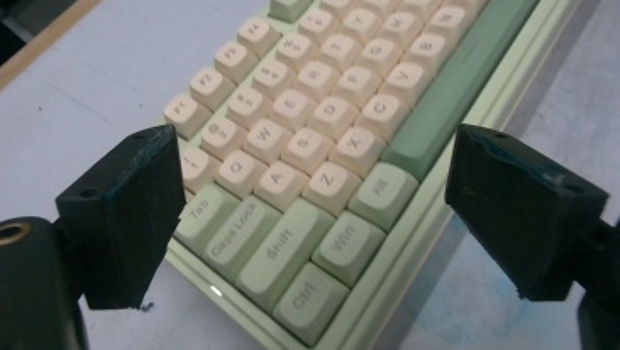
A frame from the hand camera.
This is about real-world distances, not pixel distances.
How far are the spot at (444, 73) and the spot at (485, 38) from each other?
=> About 24 mm.
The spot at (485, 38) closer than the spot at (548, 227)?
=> No.
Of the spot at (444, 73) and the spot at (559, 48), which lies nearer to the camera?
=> The spot at (444, 73).
